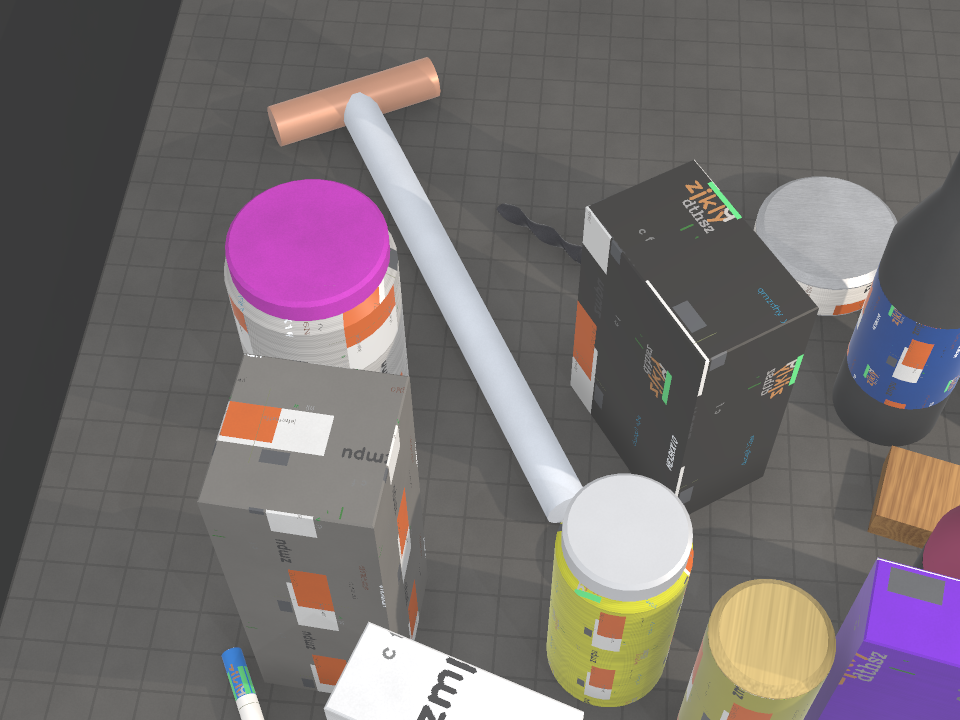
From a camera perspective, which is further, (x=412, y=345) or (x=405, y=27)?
(x=405, y=27)

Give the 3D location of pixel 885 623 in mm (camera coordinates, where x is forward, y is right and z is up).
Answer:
(551, 159, -104)

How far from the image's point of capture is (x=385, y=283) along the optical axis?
0.690 meters

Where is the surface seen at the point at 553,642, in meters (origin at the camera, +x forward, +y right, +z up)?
(0.678, 0.036, -0.137)

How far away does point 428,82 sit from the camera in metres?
0.913

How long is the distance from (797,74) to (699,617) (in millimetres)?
403

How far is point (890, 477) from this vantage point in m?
0.750

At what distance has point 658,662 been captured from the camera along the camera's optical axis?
0.669 metres

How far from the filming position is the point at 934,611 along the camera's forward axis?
0.554 m

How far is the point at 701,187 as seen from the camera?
0.679 metres

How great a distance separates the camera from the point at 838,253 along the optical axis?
32.08 inches

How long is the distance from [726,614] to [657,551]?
0.038 meters

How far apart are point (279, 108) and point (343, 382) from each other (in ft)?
1.204

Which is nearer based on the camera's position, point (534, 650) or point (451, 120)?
point (534, 650)

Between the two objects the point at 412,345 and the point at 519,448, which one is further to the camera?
the point at 412,345

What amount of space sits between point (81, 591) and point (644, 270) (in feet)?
1.120

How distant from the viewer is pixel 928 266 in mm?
665
